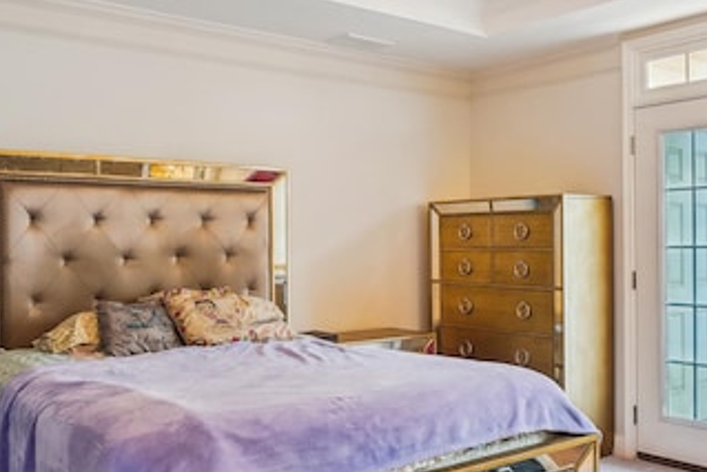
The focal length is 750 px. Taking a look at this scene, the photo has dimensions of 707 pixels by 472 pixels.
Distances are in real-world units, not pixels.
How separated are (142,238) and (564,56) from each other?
9.41ft

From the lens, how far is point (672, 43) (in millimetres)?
4200

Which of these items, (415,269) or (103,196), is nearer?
(103,196)

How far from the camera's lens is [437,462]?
7.87 feet

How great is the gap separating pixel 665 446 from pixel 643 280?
0.98 m

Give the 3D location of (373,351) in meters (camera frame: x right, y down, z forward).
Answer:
(0.10, 0.52, 3.38)

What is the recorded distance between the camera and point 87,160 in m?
3.75

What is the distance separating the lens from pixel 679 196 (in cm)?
420

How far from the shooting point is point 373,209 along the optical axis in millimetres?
4975

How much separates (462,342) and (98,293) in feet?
7.38

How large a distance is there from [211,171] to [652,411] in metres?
2.90

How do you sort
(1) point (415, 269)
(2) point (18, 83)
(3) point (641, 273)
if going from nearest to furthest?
(2) point (18, 83), (3) point (641, 273), (1) point (415, 269)

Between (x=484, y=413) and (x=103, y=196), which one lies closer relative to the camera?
(x=484, y=413)

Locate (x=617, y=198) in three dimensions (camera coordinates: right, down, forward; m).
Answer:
(1.63, -0.23, 4.51)

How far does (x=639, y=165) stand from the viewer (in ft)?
14.4

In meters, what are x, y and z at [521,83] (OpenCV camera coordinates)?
(1.18, -1.06, 5.12)

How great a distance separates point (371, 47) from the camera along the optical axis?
4.75 metres

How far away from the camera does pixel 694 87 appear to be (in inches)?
161

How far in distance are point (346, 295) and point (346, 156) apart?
2.97 ft

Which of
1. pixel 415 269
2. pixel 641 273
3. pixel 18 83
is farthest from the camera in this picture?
pixel 415 269

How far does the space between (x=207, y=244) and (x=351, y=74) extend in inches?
61.4

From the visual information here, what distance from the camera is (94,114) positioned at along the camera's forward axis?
3929 mm
